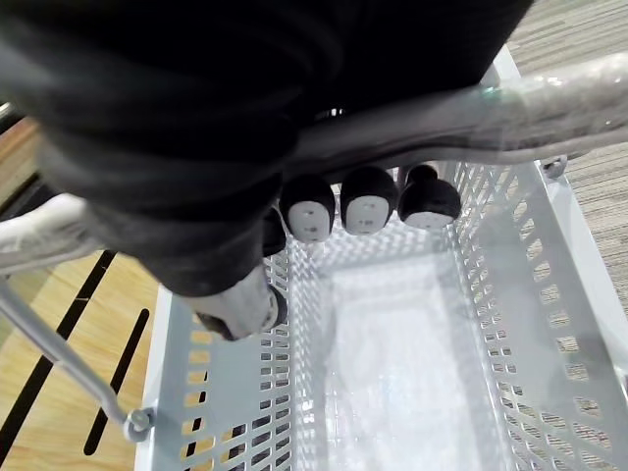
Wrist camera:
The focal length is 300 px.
which of point 135,431 and point 250,415 does the camera see from farther away
Of the pair point 135,431 and point 250,415, the one farther out is point 250,415.
Distance of point 545,209 from the lens in cm?
Point 545,209 lies at roughly 16.6 centimeters from the camera.
Looking at this photo, what's the depth of point 579,403 in cm?
In camera coordinates, point 579,403 has a depth of 14.9 centimeters.
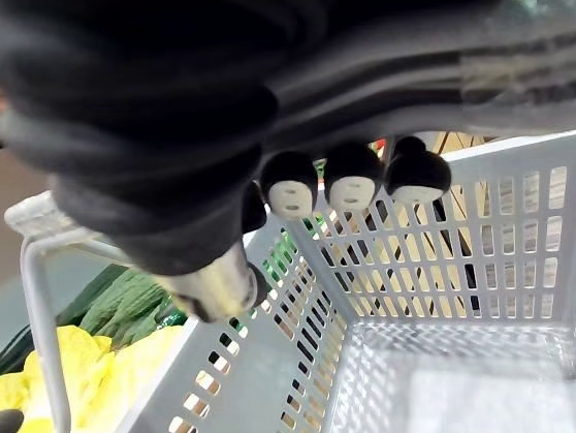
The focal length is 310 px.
which of point 575,57 and point 447,291 does the camera see from farther away
Of the pair point 575,57 and point 447,291, the one farther out is point 447,291.
Distance of point 352,275 from the lens in cm?
Point 352,275 lies at roughly 32.6 centimeters from the camera.
Looking at this photo, what's the depth of point 244,294 in cm?
In camera coordinates, point 244,294 has a depth of 9.7 centimeters.
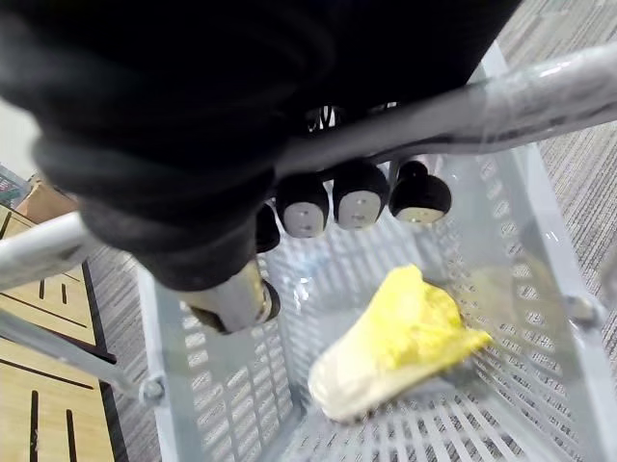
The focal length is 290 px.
which of point 493,142 and point 113,211 does the camera see from farther away
Of the pair point 493,142 and point 113,211, the one farther out is point 493,142.
Distance of point 213,228 from the lens in cm?
Point 213,228 lies at roughly 5.7 centimeters from the camera.
Looking at this photo, what's the depth of point 440,109 in cm?
In camera coordinates, point 440,109 has a depth of 6.9 centimeters.
